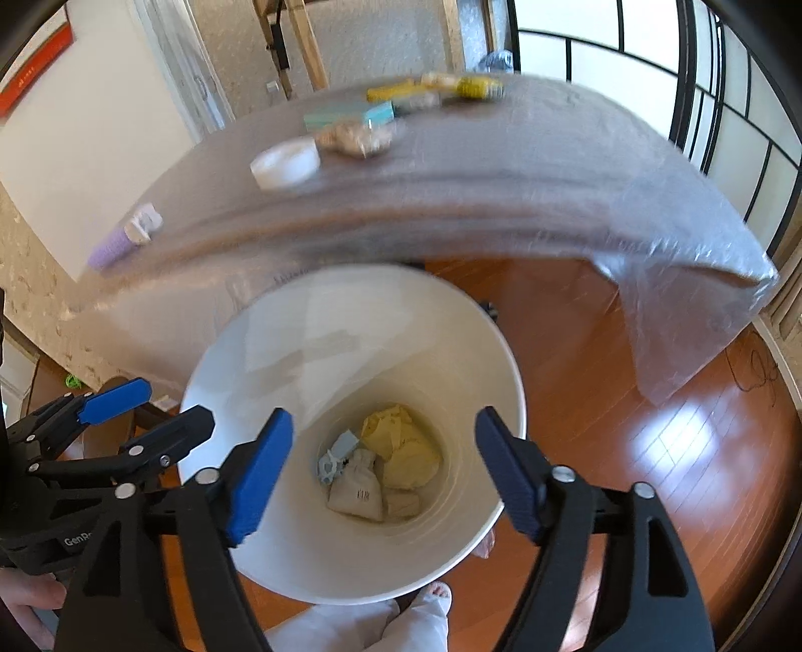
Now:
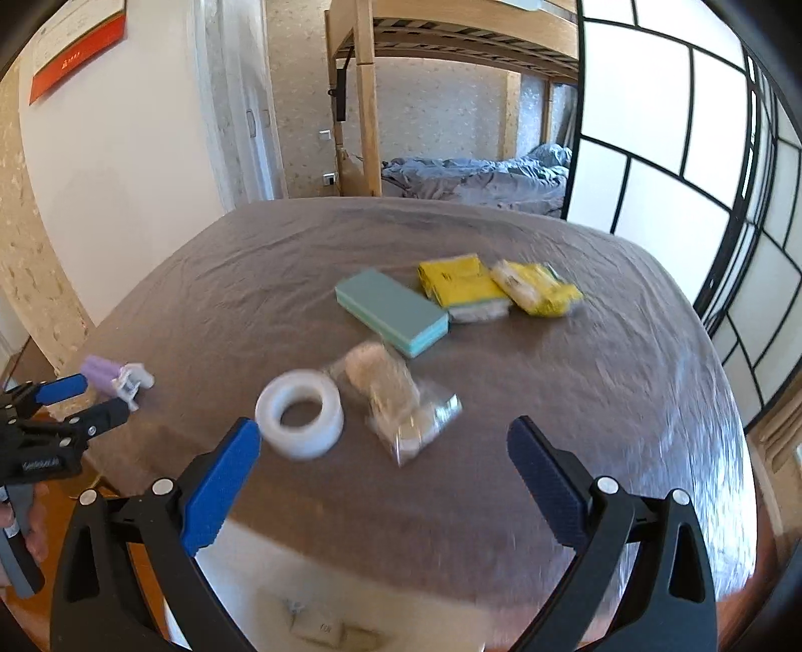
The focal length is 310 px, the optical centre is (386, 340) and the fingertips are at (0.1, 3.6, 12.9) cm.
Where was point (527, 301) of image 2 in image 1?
[450, 85]
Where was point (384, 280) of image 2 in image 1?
[340, 103]
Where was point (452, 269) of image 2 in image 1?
[392, 88]
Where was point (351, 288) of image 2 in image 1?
[315, 112]
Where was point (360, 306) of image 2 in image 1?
[324, 117]
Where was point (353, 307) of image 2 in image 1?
[318, 123]
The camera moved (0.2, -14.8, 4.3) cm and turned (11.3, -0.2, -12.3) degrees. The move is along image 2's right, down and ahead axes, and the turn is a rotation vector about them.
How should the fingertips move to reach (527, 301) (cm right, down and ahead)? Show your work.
Same point in image 1: (450, 85)
Lens distortion: too large to triangulate
Depth by eye ≈ 21.2 cm
Right of the camera ≈ 10.4 cm
Down from the camera ≈ -2.9 cm
From the fingertips = (right, down, depth) - fingertips = (10.4, -2.9, 21.2) - (0.1, 3.6, 12.9) = (10.3, -6.5, 8.3) cm
Between the fingers? no
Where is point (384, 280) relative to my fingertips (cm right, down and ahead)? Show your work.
Same point in image 1: (340, 103)
Lens distortion: too large to triangulate
Depth by eye ≈ 25.3 cm
Right of the camera = (x - centre x) × depth / focal length = (384 - 386) × 25.3 / 310 = -0.2 cm
Down from the camera = (y - centre y) × depth / focal length = (280 - 340) × 25.3 / 310 = -4.9 cm
From the fingertips = (right, down, depth) - fingertips = (-0.2, -4.9, 25.3) - (0.1, 3.6, 12.9) = (-0.3, -8.5, 12.4) cm
Between the fingers? no
